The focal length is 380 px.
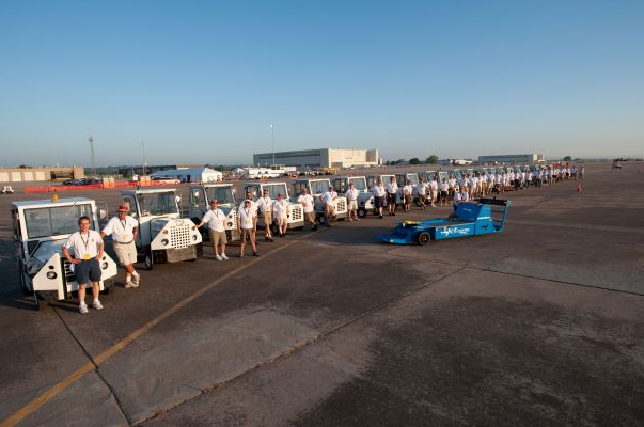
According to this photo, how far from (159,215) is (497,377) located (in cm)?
896

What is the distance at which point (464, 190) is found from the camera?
2325cm

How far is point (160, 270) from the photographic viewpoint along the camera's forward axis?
9.43 metres

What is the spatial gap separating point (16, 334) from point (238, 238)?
7217mm

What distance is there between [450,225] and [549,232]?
3.94 m

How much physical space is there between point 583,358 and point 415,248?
249 inches

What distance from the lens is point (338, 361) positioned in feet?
15.6

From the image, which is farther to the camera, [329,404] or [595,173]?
[595,173]

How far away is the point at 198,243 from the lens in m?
9.82

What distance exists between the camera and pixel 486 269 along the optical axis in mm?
8575

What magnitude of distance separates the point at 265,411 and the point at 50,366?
310 cm

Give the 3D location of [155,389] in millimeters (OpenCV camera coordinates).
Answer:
(-1879, 1983, 4239)

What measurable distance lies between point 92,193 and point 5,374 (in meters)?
42.7

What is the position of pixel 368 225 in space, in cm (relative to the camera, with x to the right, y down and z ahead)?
(189, 50, 1511)

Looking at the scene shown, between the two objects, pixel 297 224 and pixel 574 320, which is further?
pixel 297 224

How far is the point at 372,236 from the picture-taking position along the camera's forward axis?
12862mm

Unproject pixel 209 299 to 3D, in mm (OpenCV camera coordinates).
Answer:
(-2122, 1629, 7111)

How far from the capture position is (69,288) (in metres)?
6.71

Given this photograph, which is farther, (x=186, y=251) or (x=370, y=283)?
(x=186, y=251)

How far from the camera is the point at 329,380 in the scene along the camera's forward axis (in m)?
4.34

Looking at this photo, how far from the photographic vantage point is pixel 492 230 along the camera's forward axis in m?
12.6

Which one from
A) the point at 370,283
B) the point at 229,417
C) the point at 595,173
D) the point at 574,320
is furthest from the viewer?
the point at 595,173

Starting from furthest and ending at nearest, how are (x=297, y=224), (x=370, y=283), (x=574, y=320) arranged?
(x=297, y=224), (x=370, y=283), (x=574, y=320)
